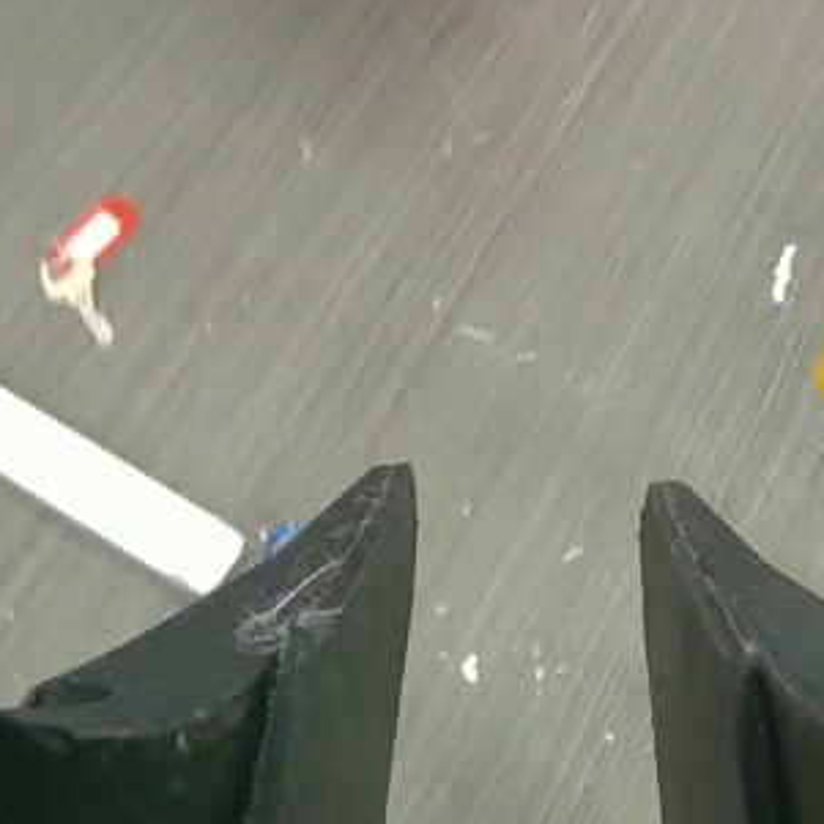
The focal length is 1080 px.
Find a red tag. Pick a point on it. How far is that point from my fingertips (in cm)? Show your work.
Where the fingertips would meet: pixel (523, 494), depth ≈ 14.9 cm
Red tag: pixel (105, 228), depth ≈ 52.5 cm
Ahead = object depth - fingertip depth = 52.5 - 14.9 = 37.6 cm
Right of the fingertips ≈ -21.1 cm
Down from the fingertips ≈ -8.7 cm
Total distance = √(ahead² + right² + down²) = √(37.6² + (-21.1)² + (-8.7)²) = 44.0 cm
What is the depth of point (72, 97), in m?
0.560
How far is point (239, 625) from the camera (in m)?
0.090
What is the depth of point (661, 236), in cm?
52.4
